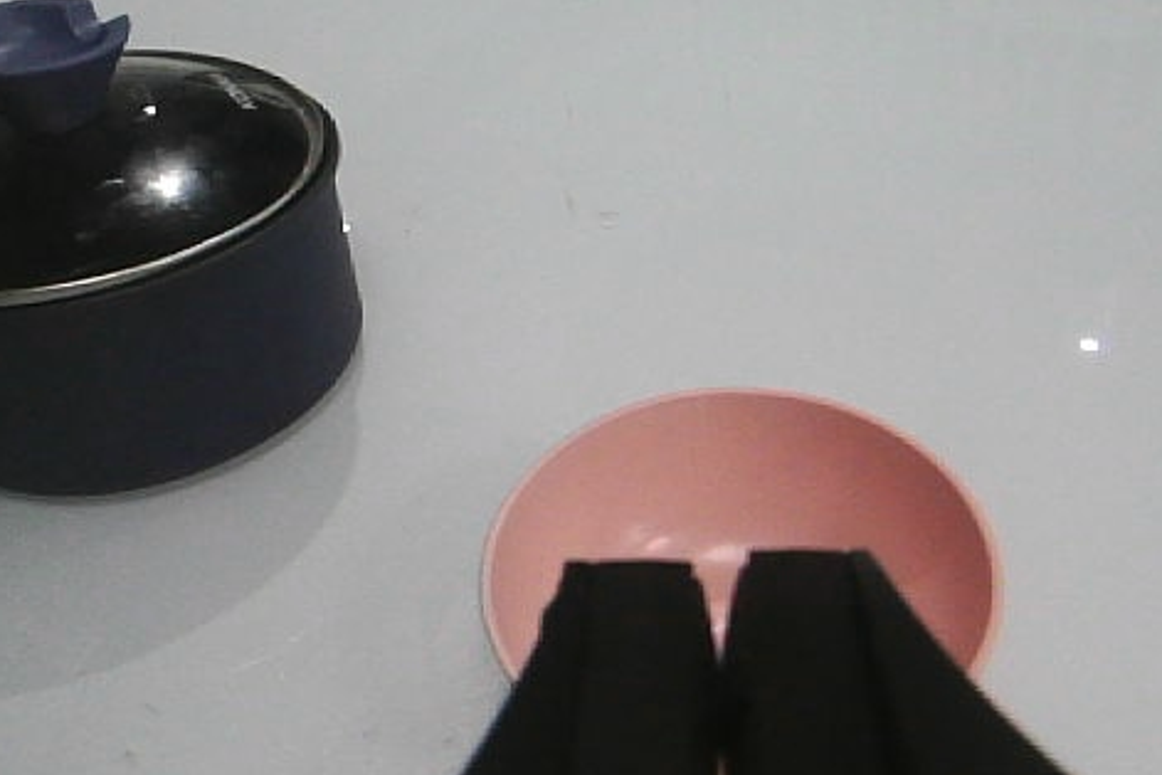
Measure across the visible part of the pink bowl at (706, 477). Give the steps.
True span ≈ 13.3 cm
Edges: (488, 534), (984, 529)
Apparent span = √((984 - 488)² + (534 - 529)²) = 496 px
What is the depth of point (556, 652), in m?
0.096
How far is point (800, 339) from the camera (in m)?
0.485
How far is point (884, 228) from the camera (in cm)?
54.9
